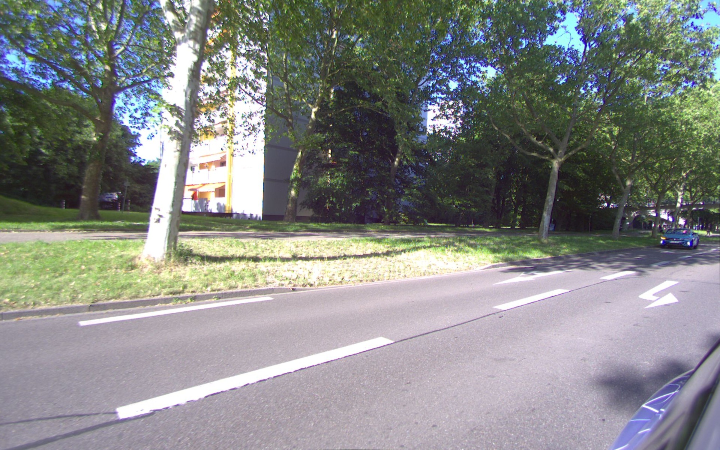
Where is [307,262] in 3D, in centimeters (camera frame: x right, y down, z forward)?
(-128, 108, 998)

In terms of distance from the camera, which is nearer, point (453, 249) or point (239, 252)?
point (239, 252)

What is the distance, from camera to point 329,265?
32.7ft

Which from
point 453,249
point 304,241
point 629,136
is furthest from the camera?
point 629,136

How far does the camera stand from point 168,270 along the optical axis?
7.66m

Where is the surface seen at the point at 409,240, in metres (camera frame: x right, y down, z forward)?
(2.21, 0.80, 15.21)

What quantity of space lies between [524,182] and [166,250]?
3577cm

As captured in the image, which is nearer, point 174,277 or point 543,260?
point 174,277

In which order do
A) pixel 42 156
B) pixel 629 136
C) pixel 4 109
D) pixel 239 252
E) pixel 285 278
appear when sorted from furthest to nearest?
pixel 42 156 → pixel 629 136 → pixel 4 109 → pixel 239 252 → pixel 285 278

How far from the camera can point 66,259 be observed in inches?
295

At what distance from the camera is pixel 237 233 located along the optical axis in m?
14.2

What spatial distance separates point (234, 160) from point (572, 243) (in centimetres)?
2747

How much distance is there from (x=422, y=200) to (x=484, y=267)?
45.1 ft

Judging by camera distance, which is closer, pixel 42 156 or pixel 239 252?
pixel 239 252

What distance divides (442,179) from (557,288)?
20856 millimetres

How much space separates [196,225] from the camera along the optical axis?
1654cm

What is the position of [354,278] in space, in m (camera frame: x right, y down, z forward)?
(-0.01, 1.35, 9.03)

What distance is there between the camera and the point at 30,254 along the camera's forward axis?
769 centimetres

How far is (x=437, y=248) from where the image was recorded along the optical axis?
45.0ft

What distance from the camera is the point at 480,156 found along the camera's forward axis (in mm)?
29161

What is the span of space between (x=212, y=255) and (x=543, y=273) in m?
9.25

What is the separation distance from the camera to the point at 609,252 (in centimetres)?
1942

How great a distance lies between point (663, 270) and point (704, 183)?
180 feet
